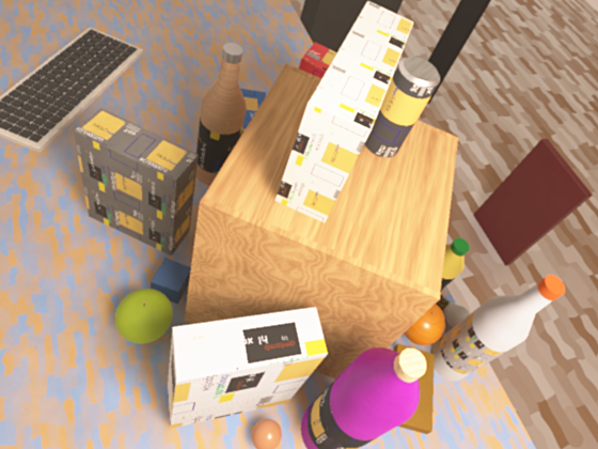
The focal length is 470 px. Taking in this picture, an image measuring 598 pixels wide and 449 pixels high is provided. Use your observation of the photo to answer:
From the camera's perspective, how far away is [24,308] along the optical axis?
737mm

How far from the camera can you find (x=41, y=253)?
2.584 ft

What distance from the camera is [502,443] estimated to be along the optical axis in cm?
78.5

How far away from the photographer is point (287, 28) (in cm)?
130.4

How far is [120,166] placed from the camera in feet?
2.27

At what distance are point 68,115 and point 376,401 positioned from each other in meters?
0.79

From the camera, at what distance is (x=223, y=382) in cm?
56.0

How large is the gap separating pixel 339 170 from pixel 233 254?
186 mm

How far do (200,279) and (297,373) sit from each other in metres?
0.18

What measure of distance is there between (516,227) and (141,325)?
189.8 centimetres

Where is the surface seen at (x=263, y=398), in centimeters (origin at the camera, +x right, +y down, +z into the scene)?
(-4.8, 24.2, 67.8)

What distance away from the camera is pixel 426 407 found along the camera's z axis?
767 mm

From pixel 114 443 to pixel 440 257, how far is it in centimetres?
49.8

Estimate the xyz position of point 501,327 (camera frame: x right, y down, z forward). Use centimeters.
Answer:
(29.7, 15.1, 67.0)

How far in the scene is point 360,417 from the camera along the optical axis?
535 millimetres

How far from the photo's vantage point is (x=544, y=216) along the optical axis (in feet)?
6.45

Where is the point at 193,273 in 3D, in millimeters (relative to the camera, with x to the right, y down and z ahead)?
(-139, 64, 643)
